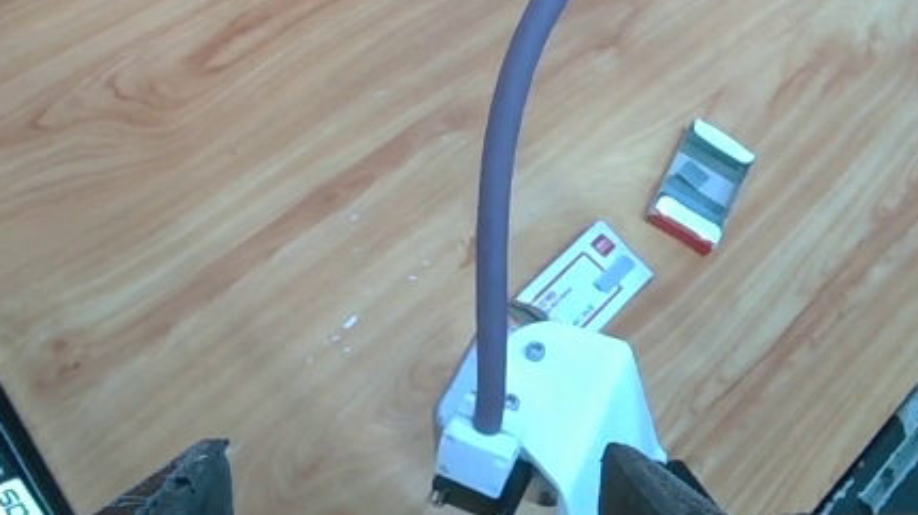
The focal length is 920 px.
1. Is the small labelled box at [708, 171] located on the left relative to the gripper in this image? Return a boolean.
False
2. I need the approach-axis distance from the fingertips to the small labelled box at [708, 171].
Around 306mm.
